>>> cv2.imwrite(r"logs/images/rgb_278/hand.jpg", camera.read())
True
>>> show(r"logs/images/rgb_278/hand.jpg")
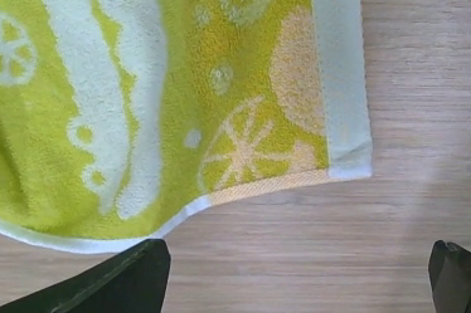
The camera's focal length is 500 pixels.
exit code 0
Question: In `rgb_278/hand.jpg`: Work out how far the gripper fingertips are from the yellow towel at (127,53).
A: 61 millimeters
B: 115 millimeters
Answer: B

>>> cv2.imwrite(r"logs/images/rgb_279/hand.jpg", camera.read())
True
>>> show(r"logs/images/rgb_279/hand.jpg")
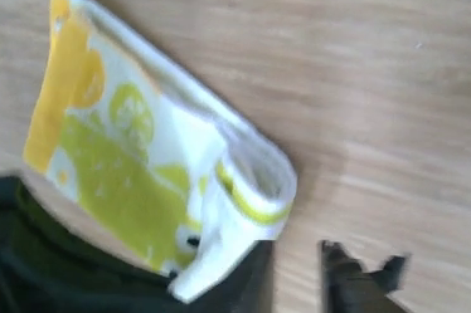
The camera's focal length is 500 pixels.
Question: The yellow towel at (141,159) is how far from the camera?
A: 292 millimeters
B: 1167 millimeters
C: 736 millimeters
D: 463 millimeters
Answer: A

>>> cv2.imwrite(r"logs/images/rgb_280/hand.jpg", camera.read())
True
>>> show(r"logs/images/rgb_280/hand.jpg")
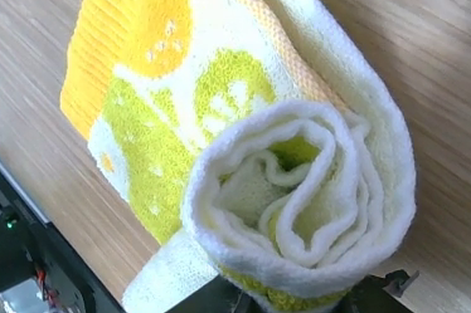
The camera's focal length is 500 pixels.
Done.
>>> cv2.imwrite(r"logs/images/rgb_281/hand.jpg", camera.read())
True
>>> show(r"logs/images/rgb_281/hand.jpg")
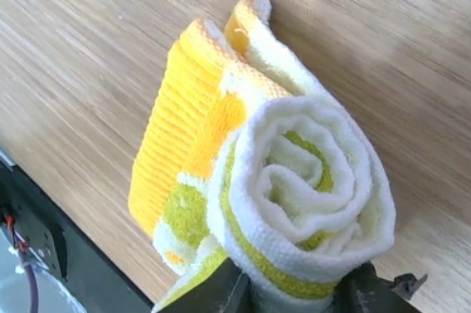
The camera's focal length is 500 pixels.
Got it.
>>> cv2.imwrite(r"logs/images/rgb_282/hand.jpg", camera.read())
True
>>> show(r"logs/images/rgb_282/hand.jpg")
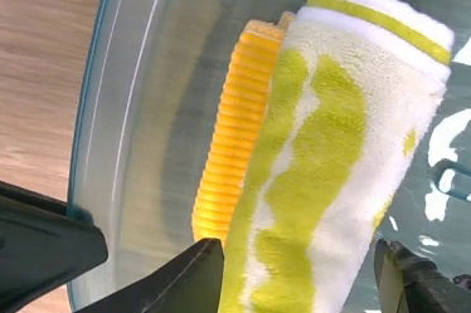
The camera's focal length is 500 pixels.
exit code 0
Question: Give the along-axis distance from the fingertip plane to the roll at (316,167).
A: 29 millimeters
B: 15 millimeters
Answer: A

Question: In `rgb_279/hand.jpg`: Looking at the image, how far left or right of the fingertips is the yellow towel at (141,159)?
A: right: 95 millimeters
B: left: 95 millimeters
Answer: B

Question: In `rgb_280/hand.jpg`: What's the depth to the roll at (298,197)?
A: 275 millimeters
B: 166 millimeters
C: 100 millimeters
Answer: C

